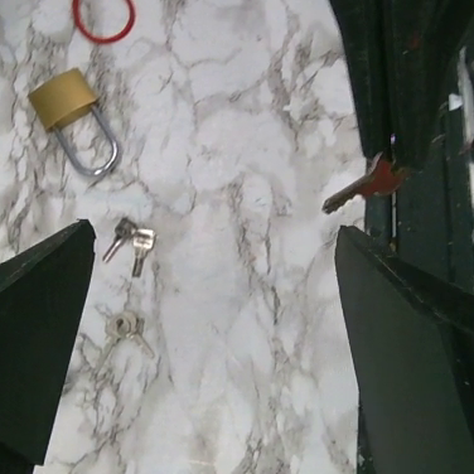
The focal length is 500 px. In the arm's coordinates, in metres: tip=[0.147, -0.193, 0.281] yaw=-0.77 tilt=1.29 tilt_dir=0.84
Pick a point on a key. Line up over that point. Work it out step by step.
Key: at (124, 231)
Going straight down, the gripper lands at: (272, 334)
Error right in the picture ≈ -0.127 m
Error up in the picture ≈ 0.086 m
Picture right, in the arm's axes = (cos(yaw), sin(yaw)) = (cos(-0.77), sin(-0.77)) = (0.718, -0.696)
Picture up, in the arm's axes = (-sin(yaw), cos(yaw)) = (0.696, 0.718)
Move = error right · picture right + error up · picture up = -0.127 · (0.718, -0.696) + 0.086 · (0.696, 0.718) = (-0.031, 0.150) m
New position = tip + move = (0.147, -0.193) + (-0.031, 0.150) = (0.116, -0.043) m
Distance to move = √((-0.031)² + 0.150²) = 0.153 m
Lined up already (within 0.02 m)? 0.153 ≥ 0.02, so no
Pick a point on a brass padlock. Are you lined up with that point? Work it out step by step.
Brass padlock: at (64, 98)
Going straight down, the gripper lands at: (272, 334)
Error right in the picture ≈ -0.189 m
Error up in the picture ≈ 0.212 m
Picture right, in the arm's axes = (cos(yaw), sin(yaw)) = (cos(-0.77), sin(-0.77)) = (0.718, -0.696)
Picture up, in the arm's axes = (-sin(yaw), cos(yaw)) = (0.696, 0.718)
Move = error right · picture right + error up · picture up = -0.189 · (0.718, -0.696) + 0.212 · (0.696, 0.718) = (0.012, 0.284) m
New position = tip + move = (0.147, -0.193) + (0.012, 0.284) = (0.159, 0.091) m
Distance to move = √(0.012² + 0.284²) = 0.284 m
Lined up (within 0.02 m)? 0.284 ≥ 0.02, so no
